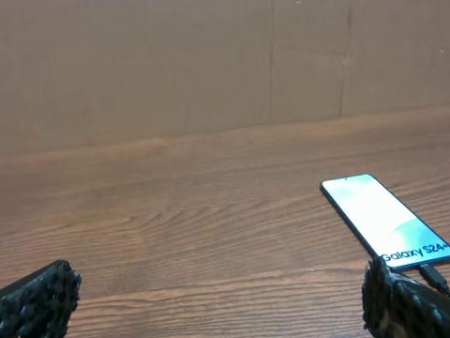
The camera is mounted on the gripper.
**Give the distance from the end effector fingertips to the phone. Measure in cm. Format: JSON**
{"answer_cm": 29.1}

